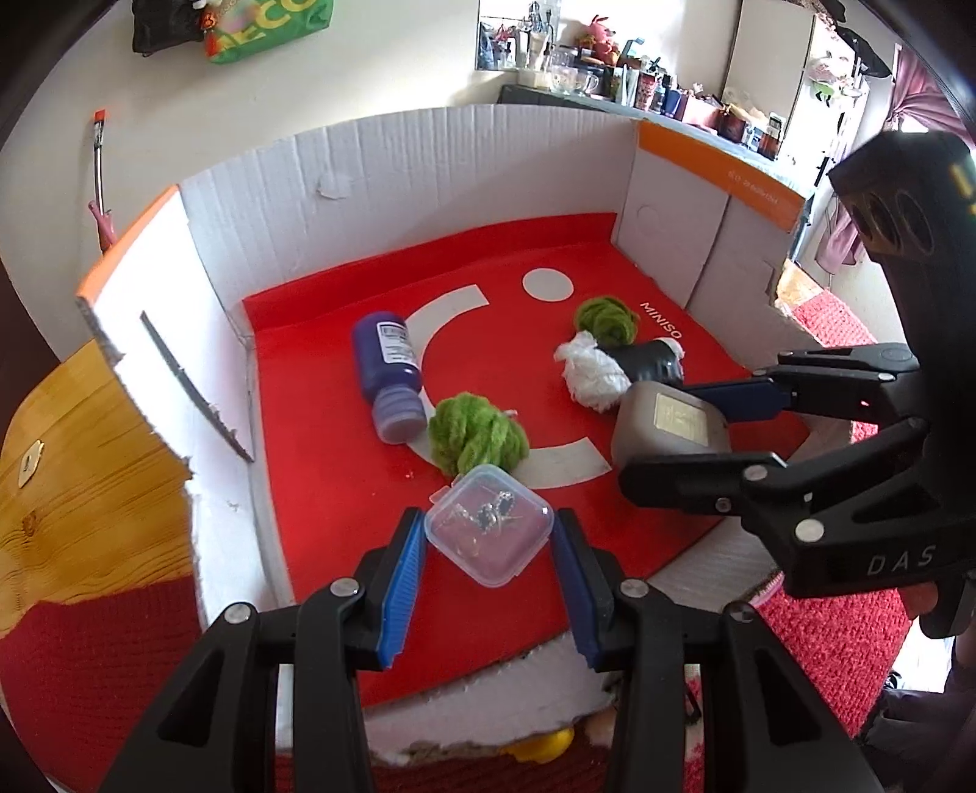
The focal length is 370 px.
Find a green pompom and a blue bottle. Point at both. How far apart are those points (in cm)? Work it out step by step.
Green pompom: at (469, 430), depth ≈ 13.5 cm
Blue bottle: at (391, 383), depth ≈ 14.5 cm
Difference in the image plane ≈ 3.7 cm
Depth difference = 14.5 - 13.5 = 1.0 cm
Straight-line distance = √(difference in the image plane² + depth difference²) = √(3.7² + 1.0²) = 3.8 cm
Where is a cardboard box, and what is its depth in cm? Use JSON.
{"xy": [703, 221], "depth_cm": 17.4}
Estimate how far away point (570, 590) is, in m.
0.087
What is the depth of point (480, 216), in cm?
20.1
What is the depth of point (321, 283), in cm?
18.3
